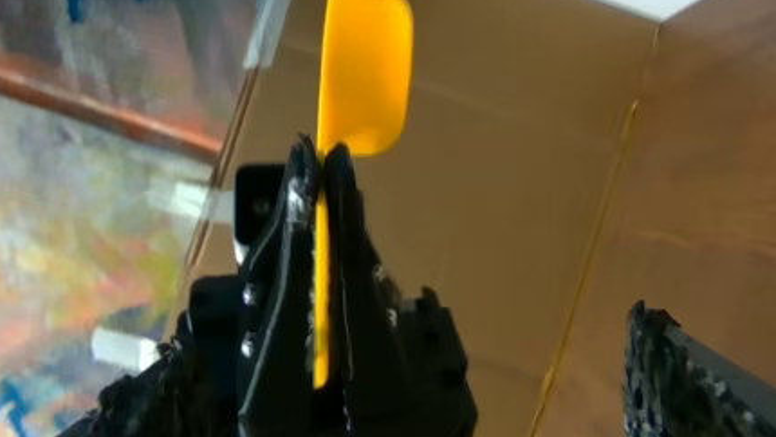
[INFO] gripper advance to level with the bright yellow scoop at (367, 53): 115 mm.
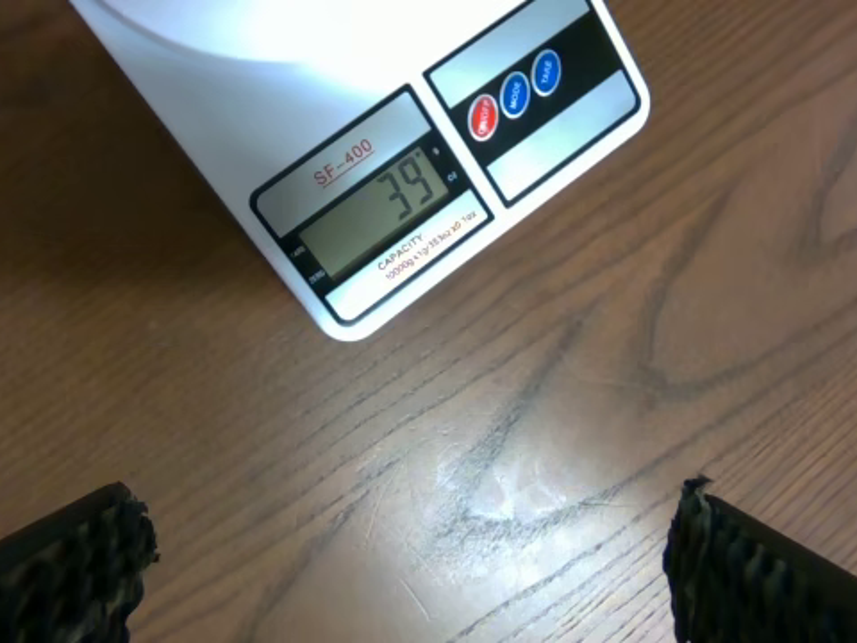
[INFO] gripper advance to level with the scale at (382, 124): 135 mm.
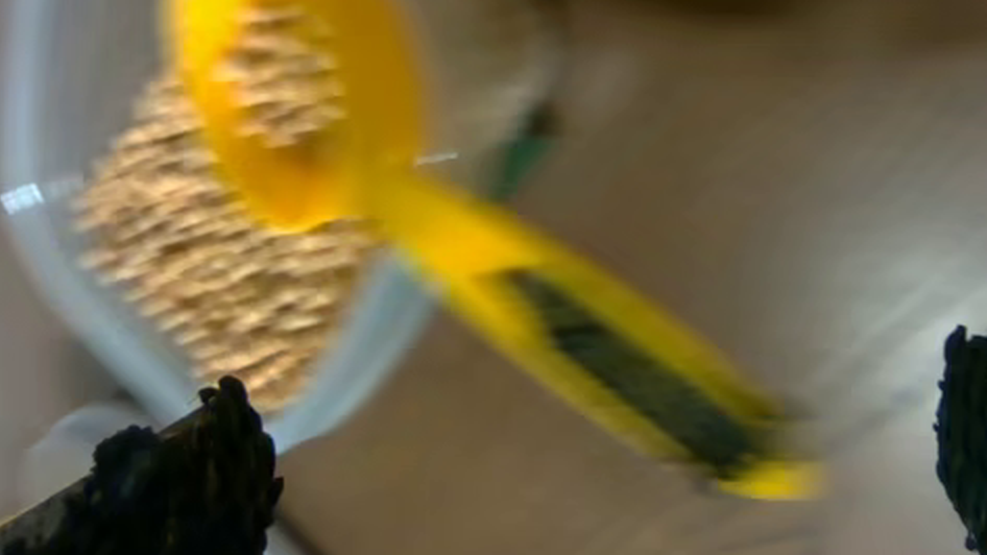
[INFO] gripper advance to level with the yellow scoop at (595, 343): 14 mm.
